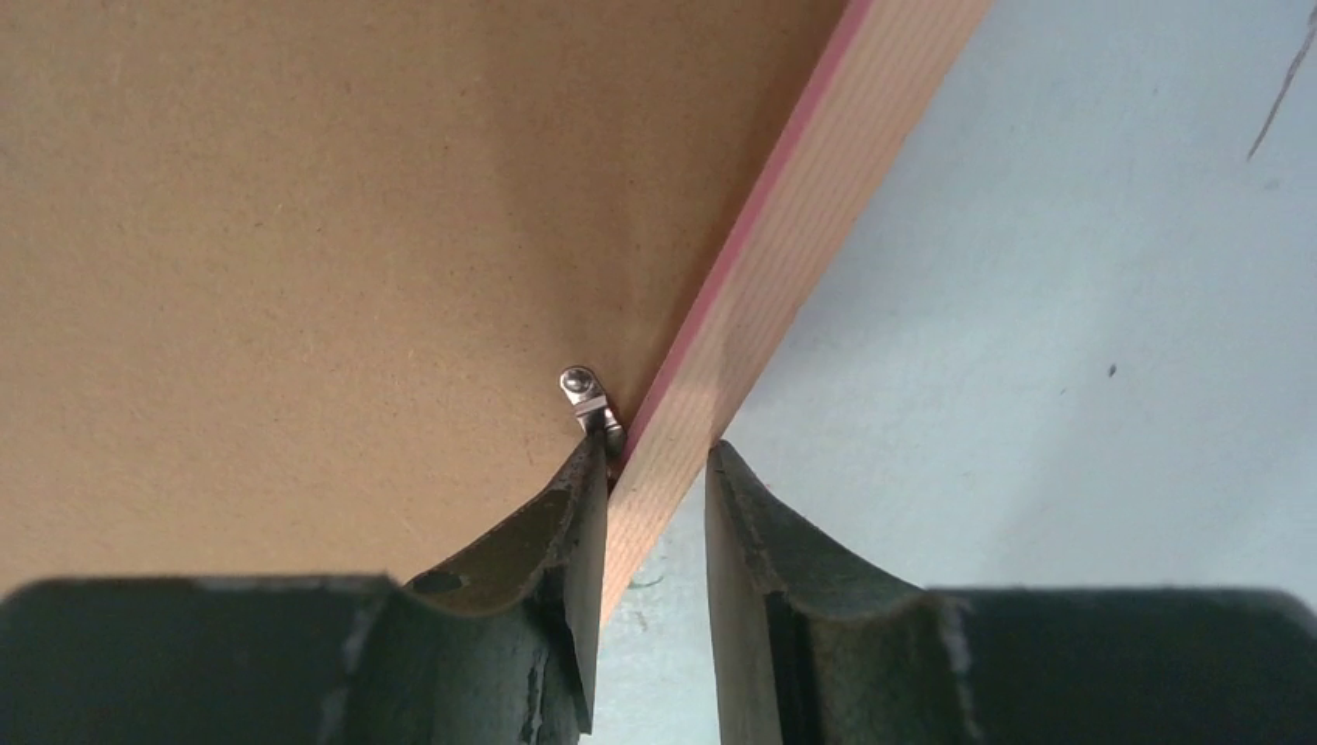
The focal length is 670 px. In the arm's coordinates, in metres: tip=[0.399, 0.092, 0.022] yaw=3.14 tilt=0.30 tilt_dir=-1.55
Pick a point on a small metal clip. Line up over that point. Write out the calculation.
Small metal clip: pixel (578, 381)
Where the gripper would land: (657, 438)
Gap right in the image ≈ -0.017 m
Gap up in the image ≈ 0.014 m
Image right, in the arm's axes = (cos(yaw), sin(yaw)) = (cos(3.14), sin(3.14)) = (-1.000, 0.002)
Image up, in the arm's axes = (-sin(yaw), cos(yaw)) = (-0.002, -1.000)
Move = gap right · image right + gap up · image up = -0.017 · (-1.000, 0.002) + 0.014 · (-0.002, -1.000) = (0.017, -0.014) m
Target = tip + move = (0.399, 0.092) + (0.017, -0.014) = (0.416, 0.078) m
Length of the move = √(0.017² + (-0.014)²) = 0.022 m
Lined up already (within 0.02 m)? 0.022 ≥ 0.02, so no
